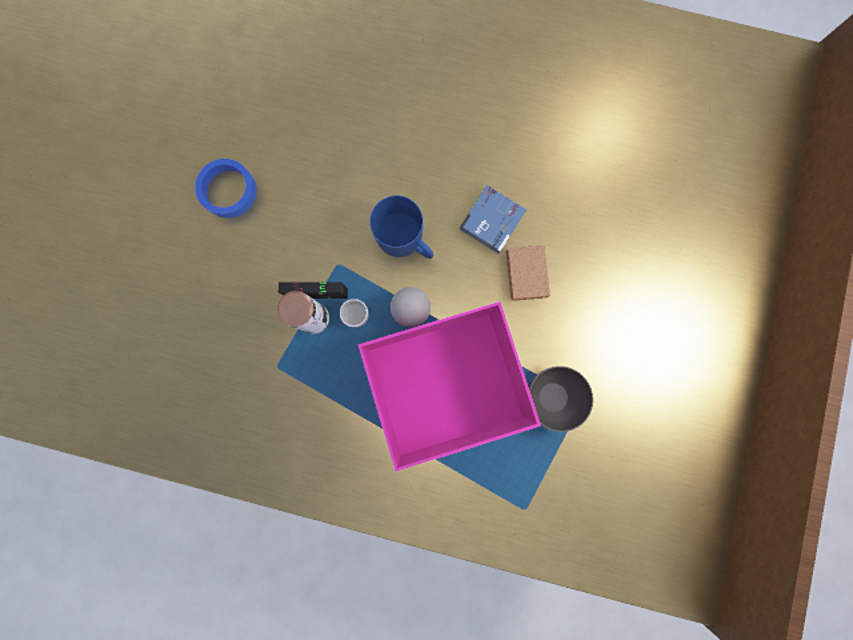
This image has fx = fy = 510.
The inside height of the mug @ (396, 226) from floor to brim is 7.7 cm.
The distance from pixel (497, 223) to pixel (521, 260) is 7.6 cm.
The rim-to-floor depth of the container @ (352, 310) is 3.2 cm.
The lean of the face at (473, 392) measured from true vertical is 90°.
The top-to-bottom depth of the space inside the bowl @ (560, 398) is 4.8 cm.
